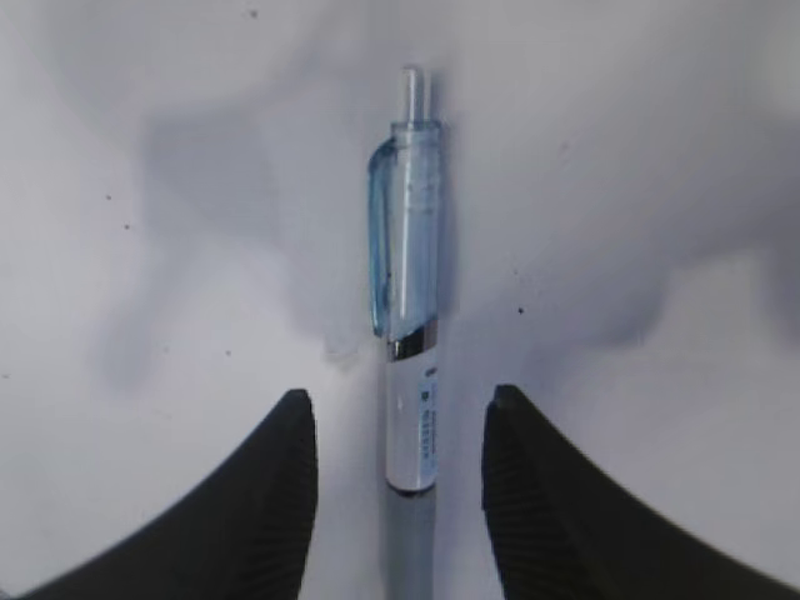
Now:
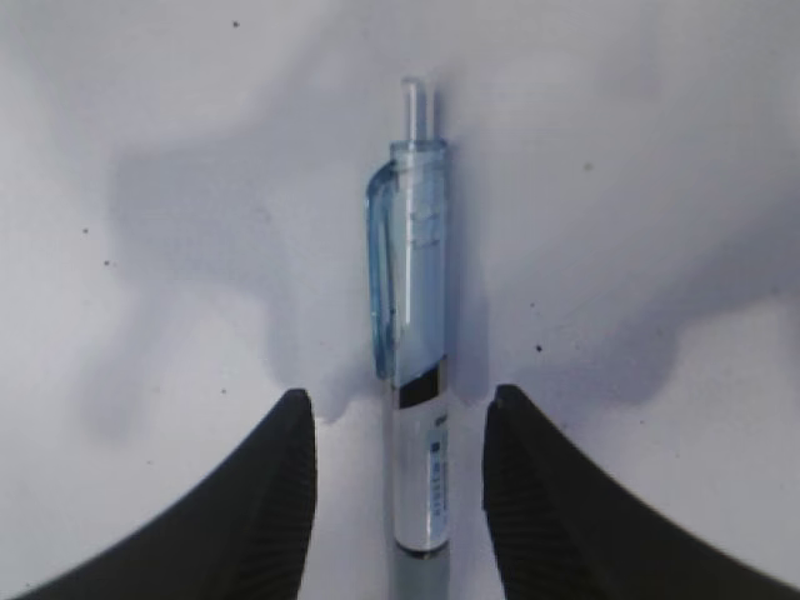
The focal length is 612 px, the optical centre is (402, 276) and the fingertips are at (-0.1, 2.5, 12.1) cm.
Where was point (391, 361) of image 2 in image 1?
[387, 320]
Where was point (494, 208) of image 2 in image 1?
[482, 182]
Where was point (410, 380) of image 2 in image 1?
[403, 336]
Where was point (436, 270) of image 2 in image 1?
[430, 236]
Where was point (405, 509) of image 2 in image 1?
[397, 452]
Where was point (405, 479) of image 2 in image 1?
[397, 425]
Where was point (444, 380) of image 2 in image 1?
[435, 336]
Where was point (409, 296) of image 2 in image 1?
[405, 259]
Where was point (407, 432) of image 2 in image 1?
[400, 382]
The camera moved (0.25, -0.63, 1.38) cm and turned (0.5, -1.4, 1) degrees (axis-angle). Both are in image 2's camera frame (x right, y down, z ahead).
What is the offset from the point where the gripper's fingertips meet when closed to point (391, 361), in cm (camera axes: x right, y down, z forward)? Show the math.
Same point in image 1: (387, 320)
Lens distortion: small
With the camera's turn undone = (387, 320) rotated by (-0.5, 1.4, -1) degrees = (403, 325)
Disparity in y = 325 - 361 = -36 px
Pixels from centre = 325 - 276 = 49 px
Depth = (focal length * move down - pixels from centre * move ahead) / disparity = (612 * (-0.63) - 49 * 1.38) / (-36) = (-385.56 - 67.62) / (-36) = -453.18 / (-36) = 12.6 cm
Right of the camera = (x - centre x) * depth / focal length = (391 - 402) * 12.6 / 612 = -0.2 cm
Down from the camera = (y - centre y) * depth / focal length = (361 - 276) * 12.6 / 612 = 1.8 cm
Offset = (right, down, depth) - fingertips = (-0.2, 1.8, 12.6) - (-0.1, 2.5, 12.1) = (-0.1, -0.7, 0.5) cm
Between the fingers? maybe
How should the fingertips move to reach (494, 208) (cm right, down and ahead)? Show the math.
Same point in image 1: (482, 182)
Lens distortion: small
With the camera's turn undone = (482, 182) rotated by (-0.5, 1.4, -1) degrees = (496, 186)
Disparity in y = 186 - 208 = -22 px
Pixels from centre = 186 - 276 = -90 px
Depth = (focal length * move down - pixels from centre * move ahead) / disparity = (612 * (-0.63) - (-90) * 1.38) / (-22) = (-385.56 - (-124.2)) / (-22) = -261.36 / (-22) = 11.9 cm
Right of the camera = (x - centre x) * depth / focal length = (494 - 402) * 11.9 / 612 = 1.8 cm
Down from the camera = (y - centre y) * depth / focal length = (208 - 276) * 11.9 / 612 = -1.3 cm
Offset = (right, down, depth) - fingertips = (1.8, -1.3, 11.9) - (-0.1, 2.5, 12.1) = (1.9, -3.8, -0.2) cm
Between the fingers? no
